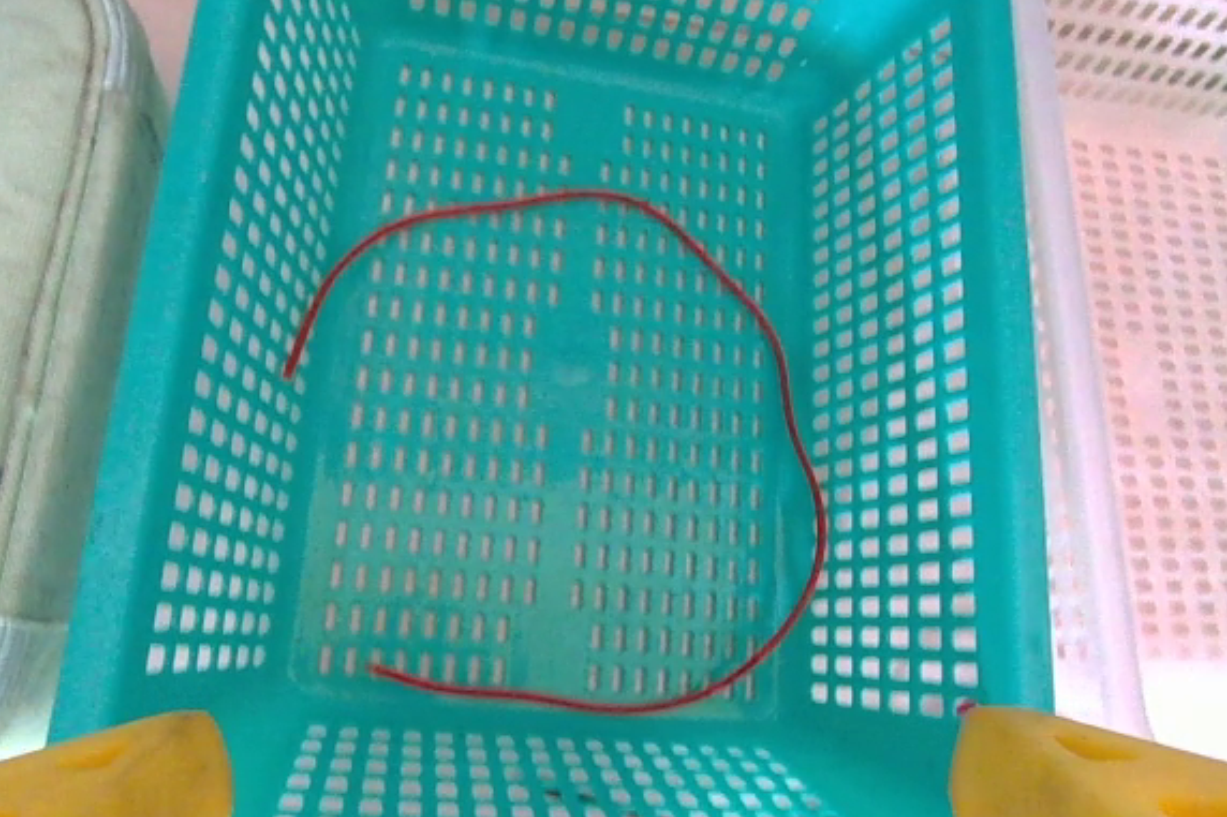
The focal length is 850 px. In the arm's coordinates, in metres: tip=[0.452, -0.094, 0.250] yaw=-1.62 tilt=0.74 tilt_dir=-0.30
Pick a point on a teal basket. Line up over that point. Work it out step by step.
Teal basket: at (897, 314)
Spot straight below the gripper: (455, 697)
Offset right in the image: about 0.154 m
Offset up in the image: about 0.134 m
Image right, in the arm's axes = (cos(yaw), sin(yaw)) = (cos(-1.62), sin(-1.62)) = (-0.049, -0.999)
Image up, in the arm's axes = (-sin(yaw), cos(yaw)) = (0.999, -0.049)
Move = offset right * image right + offset up * image up = 0.154 * (-0.049, -0.999) + 0.134 * (0.999, -0.049) = (0.126, -0.160) m
Goal = tip + move = (0.452, -0.094) + (0.126, -0.160) = (0.578, -0.254) m
Length of the move = sqrt(0.126^2 + (-0.160)^2) = 0.204 m
Lined up to begin with (within 0.02 m)? 0.204 >= 0.02, so no
